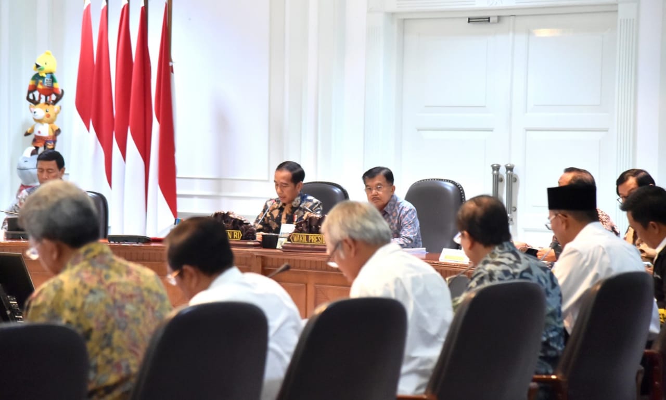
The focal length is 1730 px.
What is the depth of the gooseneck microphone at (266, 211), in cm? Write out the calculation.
Edges: (273, 198), (255, 224)
Actual size parallel to the image plane ≈ 18.3 cm
Size in the image = √((273 - 255)² + (224 - 198)²) = 32 px
Depth = focal length × actual size / size in the image = 1730 × 18.3 / 32 = 989.3 cm
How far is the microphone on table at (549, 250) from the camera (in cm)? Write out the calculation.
Edges: (550, 243), (550, 261)
Actual size parallel to the image plane ≈ 8.7 cm
Size in the image = 261 - 243 = 18 px
Depth = focal length × actual size / size in the image = 1730 × 8.7 / 18 = 836.2 cm
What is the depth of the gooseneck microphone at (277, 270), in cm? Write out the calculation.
Edges: (269, 278), (290, 264)
Actual size parallel to the image plane ≈ 7.6 cm
Size in the image = √((290 - 269)² + (278 - 264)²) = 25 px
Depth = focal length × actual size / size in the image = 1730 × 7.6 / 25 = 525.9 cm
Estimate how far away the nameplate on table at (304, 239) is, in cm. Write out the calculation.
Edges: (288, 238), (324, 239)
Actual size parallel to the image plane ≈ 17.3 cm
Size in the image = √((324 - 288)² + (239 - 238)²) = 36 px
Depth = focal length × actual size / size in the image = 1730 × 17.3 / 36 = 831.4 cm
